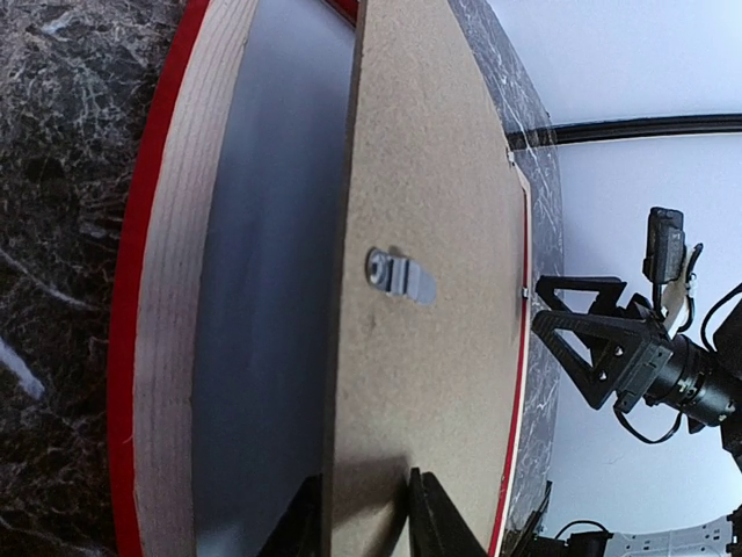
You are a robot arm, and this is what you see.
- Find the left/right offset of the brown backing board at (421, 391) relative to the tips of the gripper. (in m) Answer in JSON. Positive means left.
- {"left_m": -0.012}
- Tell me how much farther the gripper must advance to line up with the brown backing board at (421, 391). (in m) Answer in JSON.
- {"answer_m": 0.013}
